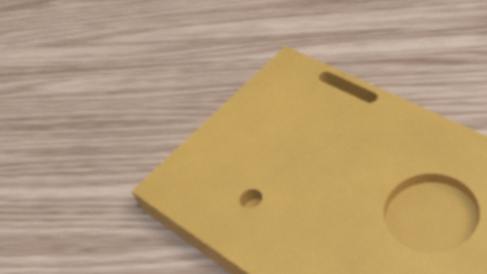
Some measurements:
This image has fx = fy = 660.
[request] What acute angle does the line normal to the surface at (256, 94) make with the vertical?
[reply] 0°
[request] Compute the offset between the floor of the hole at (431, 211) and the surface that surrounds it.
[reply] 9mm
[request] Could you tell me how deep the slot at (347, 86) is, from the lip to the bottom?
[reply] 13mm
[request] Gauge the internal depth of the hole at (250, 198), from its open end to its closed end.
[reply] 11mm
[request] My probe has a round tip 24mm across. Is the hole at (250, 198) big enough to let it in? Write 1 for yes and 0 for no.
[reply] 0
